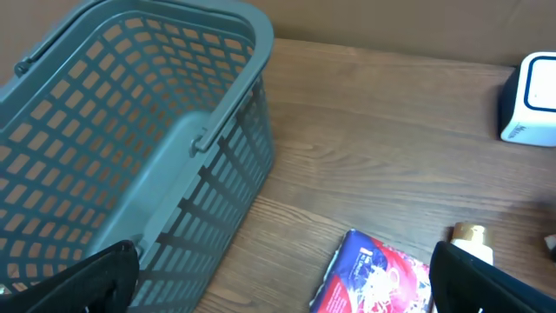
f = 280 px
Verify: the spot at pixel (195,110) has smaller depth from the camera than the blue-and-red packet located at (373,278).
Nope.

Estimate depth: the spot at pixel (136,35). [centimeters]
42.6 centimeters.

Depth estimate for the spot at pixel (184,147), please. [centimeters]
55.0 centimeters.

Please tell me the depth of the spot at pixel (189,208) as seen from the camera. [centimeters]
28.3 centimeters.

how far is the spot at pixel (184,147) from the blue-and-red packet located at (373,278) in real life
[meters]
0.400 meters.

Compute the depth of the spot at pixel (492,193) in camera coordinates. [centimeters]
44.0 centimeters.

